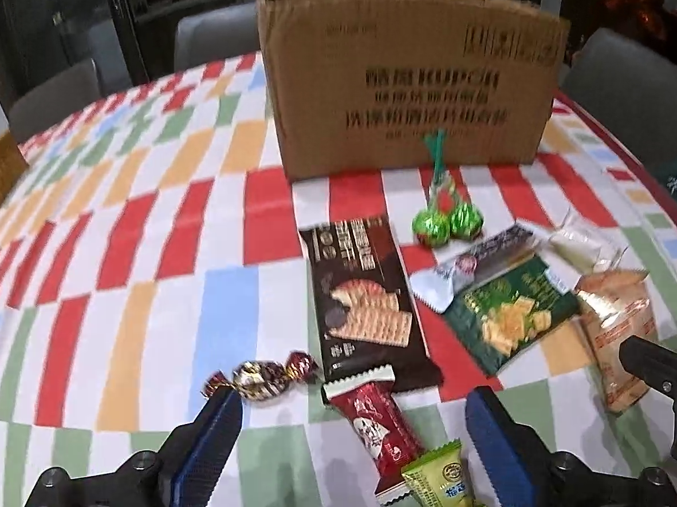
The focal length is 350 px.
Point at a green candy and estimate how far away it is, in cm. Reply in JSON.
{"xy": [431, 224], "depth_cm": 22.0}
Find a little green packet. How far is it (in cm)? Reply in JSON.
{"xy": [498, 317], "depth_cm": 19.0}
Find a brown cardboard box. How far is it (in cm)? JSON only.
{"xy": [367, 70], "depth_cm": 20.5}
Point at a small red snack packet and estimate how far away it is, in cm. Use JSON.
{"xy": [361, 397], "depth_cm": 16.0}
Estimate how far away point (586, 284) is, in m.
0.173
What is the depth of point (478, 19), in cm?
17.2
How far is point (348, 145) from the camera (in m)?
0.256
